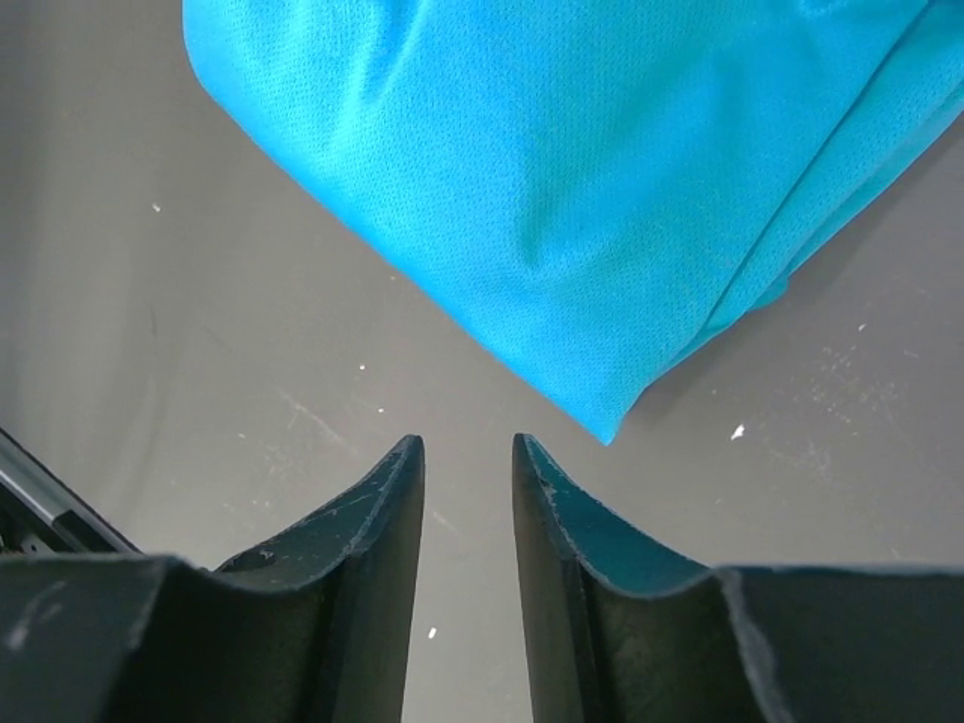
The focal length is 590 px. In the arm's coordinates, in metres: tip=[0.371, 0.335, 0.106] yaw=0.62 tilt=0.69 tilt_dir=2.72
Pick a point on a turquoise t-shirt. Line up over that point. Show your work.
Turquoise t-shirt: pixel (573, 181)
Spot straight below the gripper: (532, 383)
Offset right in the picture: about 0.014 m
Offset up in the picture: about 0.065 m
Picture right, in the arm's axes = (cos(yaw), sin(yaw)) = (cos(0.62), sin(0.62)) = (0.814, 0.581)
Picture up, in the arm's axes = (-sin(yaw), cos(yaw)) = (-0.581, 0.814)
Move = offset right * picture right + offset up * picture up = 0.014 * (0.814, 0.581) + 0.065 * (-0.581, 0.814) = (-0.026, 0.061) m
Target = tip + move = (0.371, 0.335) + (-0.026, 0.061) = (0.345, 0.396) m
Length of the move = sqrt((-0.026)^2 + 0.061^2) = 0.066 m
Lined up already (within 0.02 m)? 0.066 >= 0.02, so no
